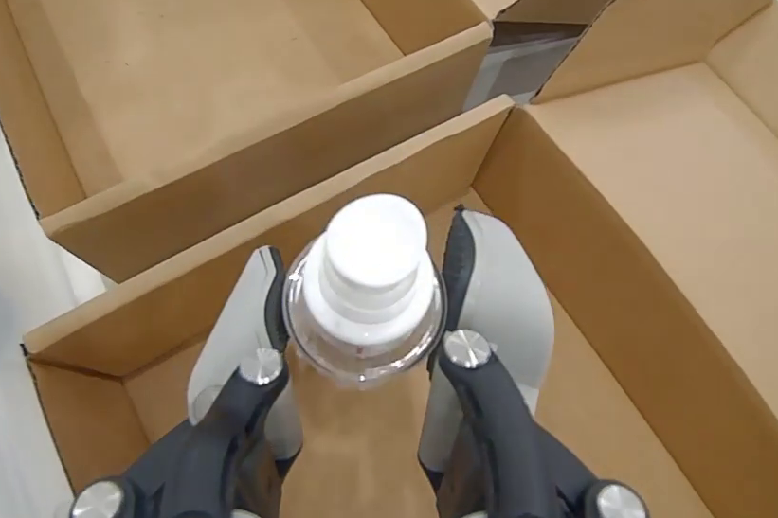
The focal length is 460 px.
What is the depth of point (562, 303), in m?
0.232
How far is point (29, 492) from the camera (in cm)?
10.8
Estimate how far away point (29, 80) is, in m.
0.240
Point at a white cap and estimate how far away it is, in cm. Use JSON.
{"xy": [371, 279], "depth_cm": 8.8}
